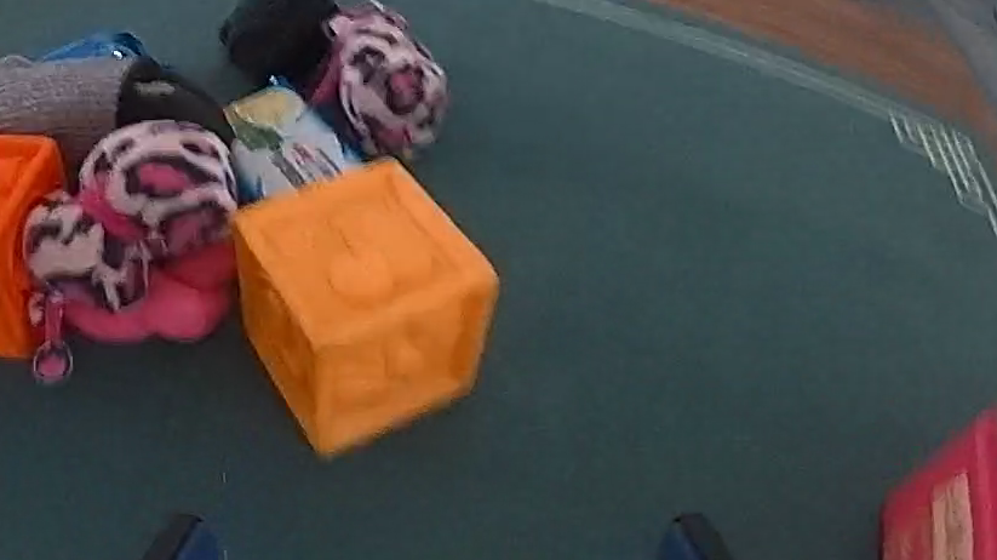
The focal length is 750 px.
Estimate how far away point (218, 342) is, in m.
0.234
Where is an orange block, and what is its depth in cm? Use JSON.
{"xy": [366, 298], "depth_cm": 18.5}
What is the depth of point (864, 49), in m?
0.466
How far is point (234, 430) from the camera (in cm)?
21.5
